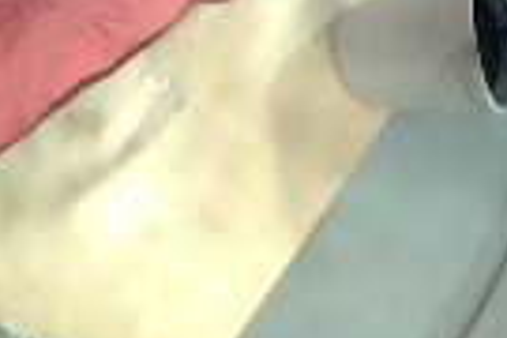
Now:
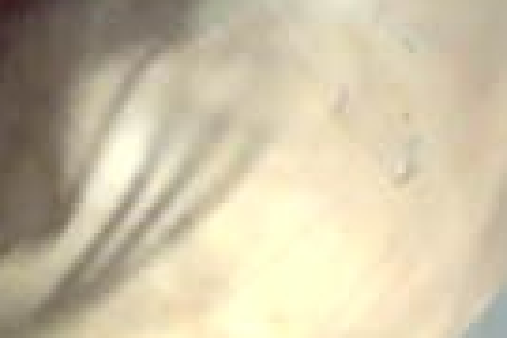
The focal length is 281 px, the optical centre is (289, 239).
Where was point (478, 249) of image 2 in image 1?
[274, 143]
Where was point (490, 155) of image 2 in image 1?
[244, 87]
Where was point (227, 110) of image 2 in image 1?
[105, 97]
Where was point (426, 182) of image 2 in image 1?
[197, 106]
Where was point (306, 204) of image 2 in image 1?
[138, 122]
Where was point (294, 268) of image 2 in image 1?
[141, 148]
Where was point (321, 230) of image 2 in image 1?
[148, 132]
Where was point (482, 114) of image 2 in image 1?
[224, 70]
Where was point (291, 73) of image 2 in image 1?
[122, 82]
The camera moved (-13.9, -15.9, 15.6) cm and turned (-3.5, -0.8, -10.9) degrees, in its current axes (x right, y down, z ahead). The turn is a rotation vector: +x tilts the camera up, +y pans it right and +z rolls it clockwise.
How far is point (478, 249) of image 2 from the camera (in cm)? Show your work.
In image 1: (274, 143)
Lens distortion: too large to triangulate
Depth ~ 19.8 cm
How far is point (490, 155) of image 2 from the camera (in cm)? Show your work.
In image 1: (244, 87)
Lens distortion: too large to triangulate
Depth ~ 14.9 cm
